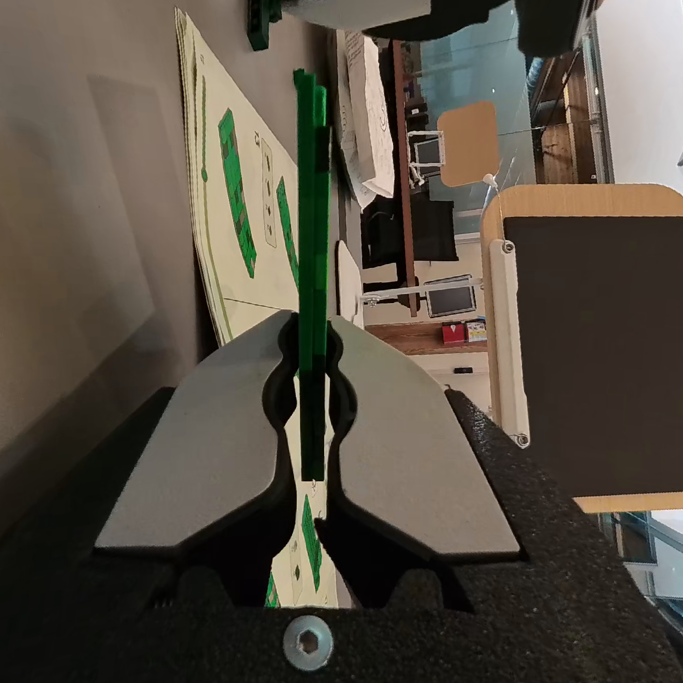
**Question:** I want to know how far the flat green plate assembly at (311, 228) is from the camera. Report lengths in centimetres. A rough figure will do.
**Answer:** approximately 9cm

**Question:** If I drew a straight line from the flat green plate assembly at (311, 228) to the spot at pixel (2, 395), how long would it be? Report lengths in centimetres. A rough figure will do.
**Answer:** approximately 7cm

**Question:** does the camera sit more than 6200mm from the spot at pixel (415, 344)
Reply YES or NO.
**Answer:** NO

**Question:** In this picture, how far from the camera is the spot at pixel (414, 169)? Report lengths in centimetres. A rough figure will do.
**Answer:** approximately 213cm

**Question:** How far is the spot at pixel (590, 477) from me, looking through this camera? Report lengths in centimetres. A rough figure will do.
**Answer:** approximately 43cm

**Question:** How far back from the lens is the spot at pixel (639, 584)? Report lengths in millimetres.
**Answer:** approximately 3360mm

